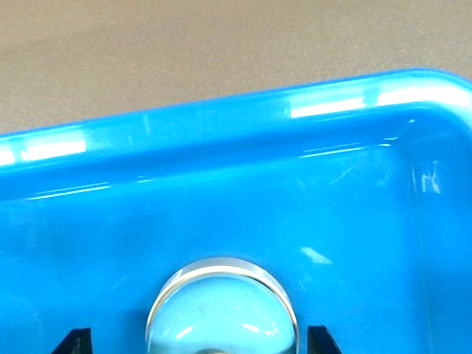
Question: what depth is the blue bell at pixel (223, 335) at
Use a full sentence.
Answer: In this image, the depth of the blue bell at pixel (223, 335) is roughly 130 millimeters.

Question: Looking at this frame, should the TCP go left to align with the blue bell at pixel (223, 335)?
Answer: no

